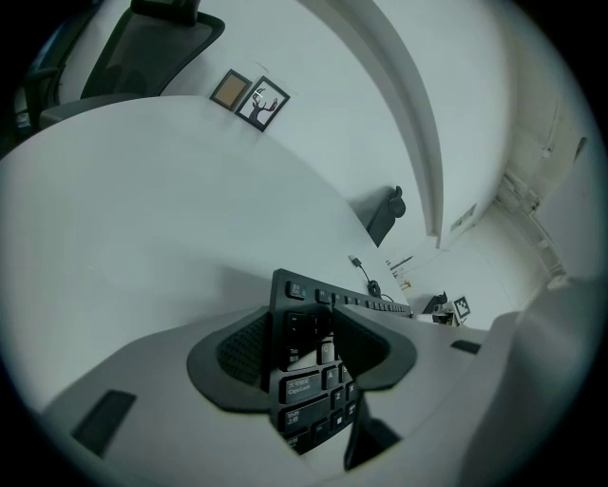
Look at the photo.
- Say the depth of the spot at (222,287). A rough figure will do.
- 10 cm
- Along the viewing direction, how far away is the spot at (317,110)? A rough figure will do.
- 53 cm
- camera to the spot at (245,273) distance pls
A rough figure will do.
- 12 cm
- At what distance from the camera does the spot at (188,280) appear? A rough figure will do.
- 8 cm
